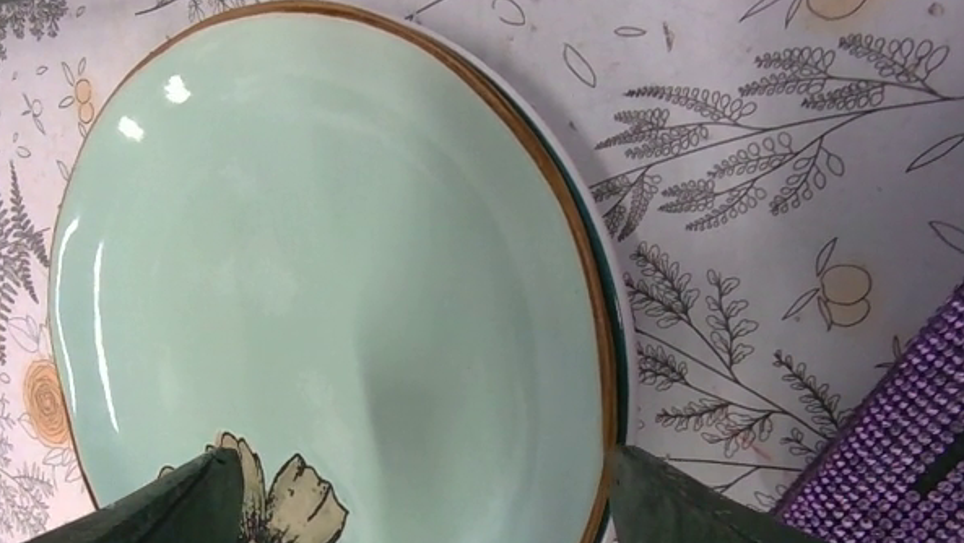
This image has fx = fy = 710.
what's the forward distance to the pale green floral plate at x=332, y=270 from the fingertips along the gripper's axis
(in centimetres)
7.0
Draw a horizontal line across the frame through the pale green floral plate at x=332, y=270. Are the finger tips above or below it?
below
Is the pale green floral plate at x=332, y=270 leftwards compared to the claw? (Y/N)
Y
